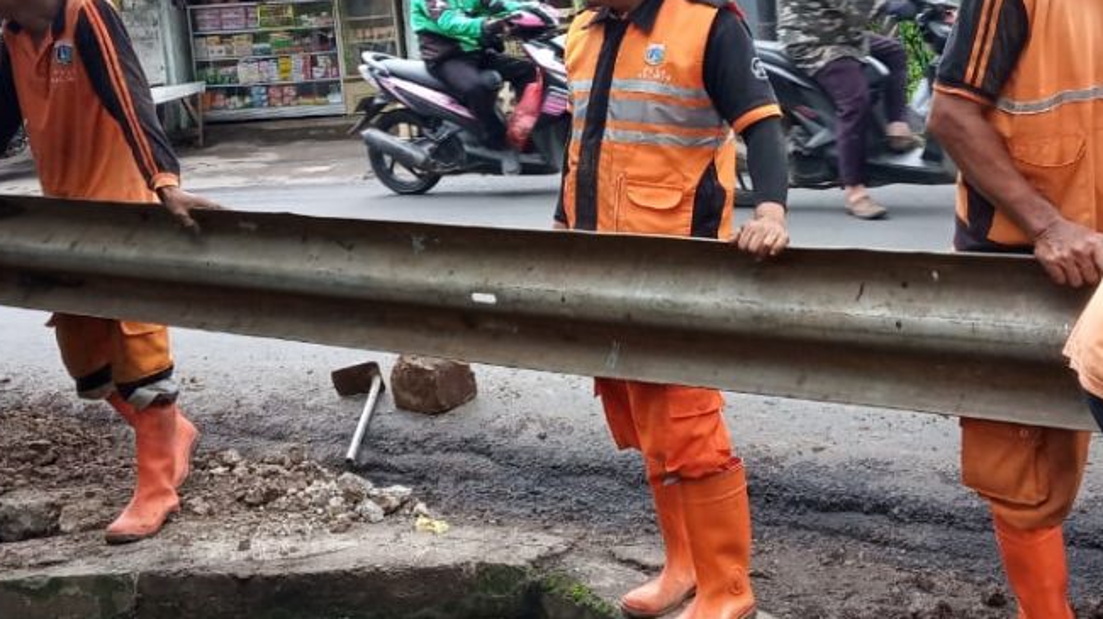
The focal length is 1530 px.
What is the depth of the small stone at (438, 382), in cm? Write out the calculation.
Endpoints: (388, 382), (477, 392)
True size ~ 28.8 cm
Apparent size = sqrt((477 - 388)**2 + (392 - 382)**2) = 90 px
Distance from the camera = focal length * true size / apparent size = 1530 * 28.8 / 90 = 489.6 cm
